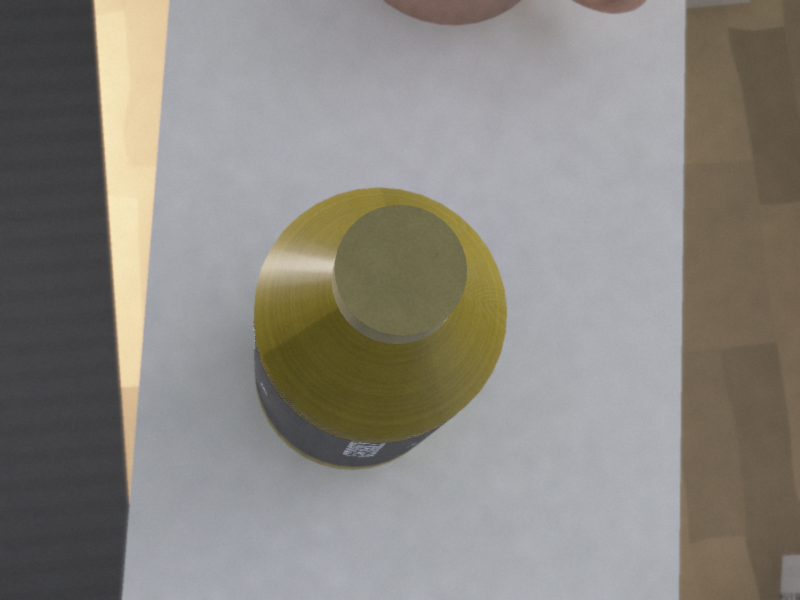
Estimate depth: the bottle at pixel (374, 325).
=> Around 33.1 cm.
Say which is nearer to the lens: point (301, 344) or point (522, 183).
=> Point (301, 344).
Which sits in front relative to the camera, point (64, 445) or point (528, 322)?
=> Point (528, 322).
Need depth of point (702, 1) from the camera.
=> Around 125.8 cm.
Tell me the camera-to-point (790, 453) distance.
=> Around 121.1 cm.
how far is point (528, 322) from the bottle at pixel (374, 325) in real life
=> Around 19.3 cm.
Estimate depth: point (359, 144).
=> Around 52.2 cm.
